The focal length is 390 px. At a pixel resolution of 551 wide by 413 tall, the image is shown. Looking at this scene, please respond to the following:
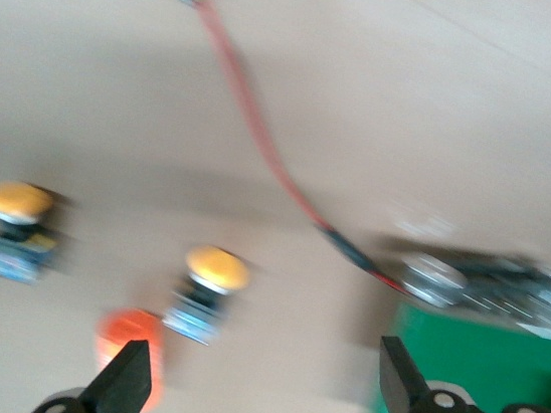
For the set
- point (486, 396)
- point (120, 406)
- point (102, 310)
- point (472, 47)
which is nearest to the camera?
point (120, 406)

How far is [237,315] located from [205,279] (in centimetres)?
6.7

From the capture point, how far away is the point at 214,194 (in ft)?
1.044

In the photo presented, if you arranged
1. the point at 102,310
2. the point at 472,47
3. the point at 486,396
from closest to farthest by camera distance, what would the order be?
the point at 472,47 < the point at 486,396 < the point at 102,310

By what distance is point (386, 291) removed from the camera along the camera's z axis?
13.07 inches

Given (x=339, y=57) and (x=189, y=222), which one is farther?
(x=189, y=222)

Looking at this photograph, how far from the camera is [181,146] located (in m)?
0.306

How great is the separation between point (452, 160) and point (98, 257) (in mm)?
312

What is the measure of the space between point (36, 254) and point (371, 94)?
0.298m

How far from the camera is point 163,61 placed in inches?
11.10

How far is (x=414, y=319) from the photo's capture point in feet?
0.866

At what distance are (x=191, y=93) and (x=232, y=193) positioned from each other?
0.082 m

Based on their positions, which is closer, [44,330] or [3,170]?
[3,170]

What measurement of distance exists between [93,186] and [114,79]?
92mm

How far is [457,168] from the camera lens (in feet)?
0.931

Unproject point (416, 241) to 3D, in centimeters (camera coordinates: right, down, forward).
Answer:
(11.4, 2.8, 31.0)

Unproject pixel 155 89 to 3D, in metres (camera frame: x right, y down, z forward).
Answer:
(-0.089, -0.087, 0.291)

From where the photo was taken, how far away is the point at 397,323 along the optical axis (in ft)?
1.124

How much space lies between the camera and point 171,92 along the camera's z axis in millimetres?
290

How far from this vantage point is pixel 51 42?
28.7 centimetres

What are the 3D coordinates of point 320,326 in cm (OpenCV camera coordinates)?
(4.1, 10.9, 35.5)

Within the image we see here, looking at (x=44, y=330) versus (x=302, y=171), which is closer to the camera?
(x=302, y=171)

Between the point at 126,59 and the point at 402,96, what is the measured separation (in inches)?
7.92
